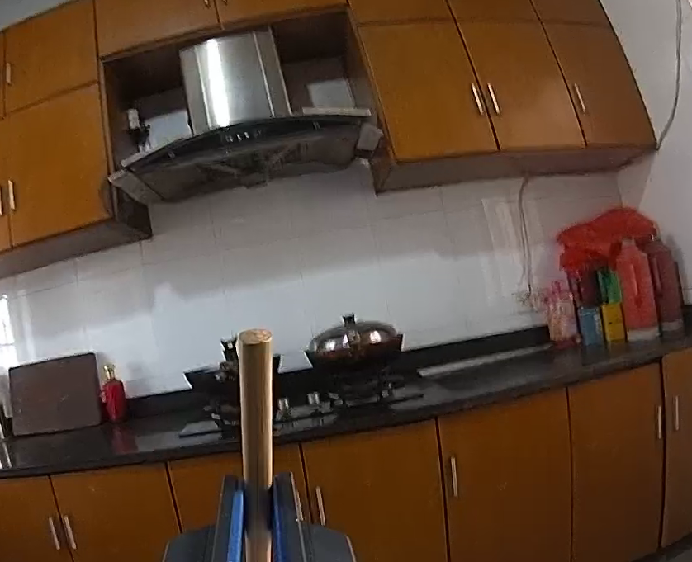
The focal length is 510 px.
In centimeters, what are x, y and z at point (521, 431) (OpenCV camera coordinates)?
(50.4, 39.9, 133.2)

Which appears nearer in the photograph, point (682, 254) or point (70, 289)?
point (682, 254)

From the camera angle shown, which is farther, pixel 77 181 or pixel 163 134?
pixel 163 134

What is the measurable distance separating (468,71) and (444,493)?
135.6 cm

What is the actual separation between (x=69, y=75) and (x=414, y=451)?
1.685 metres

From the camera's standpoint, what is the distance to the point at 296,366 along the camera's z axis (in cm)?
185.3

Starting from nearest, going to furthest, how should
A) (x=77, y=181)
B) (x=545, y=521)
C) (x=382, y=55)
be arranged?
1. (x=545, y=521)
2. (x=77, y=181)
3. (x=382, y=55)

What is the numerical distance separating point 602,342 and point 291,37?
1.589 metres

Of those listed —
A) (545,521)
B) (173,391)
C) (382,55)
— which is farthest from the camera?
(173,391)

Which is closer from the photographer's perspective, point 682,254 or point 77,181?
point 77,181

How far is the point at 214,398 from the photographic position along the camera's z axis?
1.510m

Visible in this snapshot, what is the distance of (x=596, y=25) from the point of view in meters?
1.717

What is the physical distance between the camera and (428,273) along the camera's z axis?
1.929 m

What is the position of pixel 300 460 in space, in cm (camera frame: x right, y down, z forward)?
(-11.4, 47.2, 128.2)

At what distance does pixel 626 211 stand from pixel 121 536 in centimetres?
216.6

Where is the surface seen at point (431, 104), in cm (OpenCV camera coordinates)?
(29.6, -59.0, 161.8)

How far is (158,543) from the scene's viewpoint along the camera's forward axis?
48.27 inches

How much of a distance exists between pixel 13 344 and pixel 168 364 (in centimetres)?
71.4

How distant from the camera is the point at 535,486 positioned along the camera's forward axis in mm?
1321

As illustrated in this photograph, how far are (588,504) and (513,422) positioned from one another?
0.393 m

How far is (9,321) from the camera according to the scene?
180.4 cm

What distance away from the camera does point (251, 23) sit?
162.5cm

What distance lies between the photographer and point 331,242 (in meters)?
1.916
